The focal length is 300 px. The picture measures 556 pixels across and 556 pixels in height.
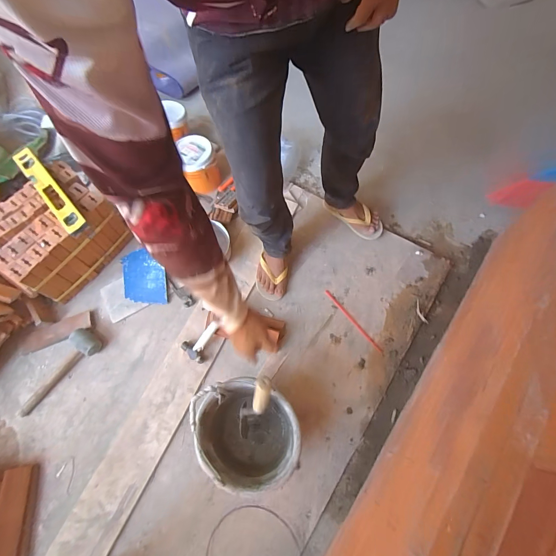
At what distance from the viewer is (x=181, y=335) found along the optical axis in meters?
0.997

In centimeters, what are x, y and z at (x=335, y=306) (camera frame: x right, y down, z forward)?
(19.3, 9.5, 102.4)

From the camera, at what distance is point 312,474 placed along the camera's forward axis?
838 millimetres

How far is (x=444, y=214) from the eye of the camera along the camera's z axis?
116.8cm

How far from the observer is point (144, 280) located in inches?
41.70

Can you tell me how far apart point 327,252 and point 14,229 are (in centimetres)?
102.0

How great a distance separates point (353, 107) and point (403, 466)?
2.629 feet

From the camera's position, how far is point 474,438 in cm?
49.6

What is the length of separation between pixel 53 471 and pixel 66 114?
1025 millimetres

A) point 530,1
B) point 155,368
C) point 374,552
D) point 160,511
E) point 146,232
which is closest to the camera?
point 146,232

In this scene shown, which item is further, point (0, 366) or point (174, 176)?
point (0, 366)

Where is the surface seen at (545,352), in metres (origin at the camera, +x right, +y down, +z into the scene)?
(0.397, 0.110, 0.461)

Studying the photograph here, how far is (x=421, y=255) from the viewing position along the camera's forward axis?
3.514ft

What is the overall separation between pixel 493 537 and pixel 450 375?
1.393 ft

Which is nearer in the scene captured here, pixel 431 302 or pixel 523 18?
pixel 431 302

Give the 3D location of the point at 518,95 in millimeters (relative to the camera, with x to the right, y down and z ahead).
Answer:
(1255, -956, 1584)

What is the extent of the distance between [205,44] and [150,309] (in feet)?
2.671

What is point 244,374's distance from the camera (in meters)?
0.933

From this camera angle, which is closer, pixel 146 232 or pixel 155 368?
pixel 146 232

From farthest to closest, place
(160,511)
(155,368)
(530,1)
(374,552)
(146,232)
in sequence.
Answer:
(530,1) → (155,368) → (160,511) → (374,552) → (146,232)

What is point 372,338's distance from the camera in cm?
98.2

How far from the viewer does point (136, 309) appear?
1.047 meters

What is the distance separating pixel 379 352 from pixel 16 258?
1.128 meters
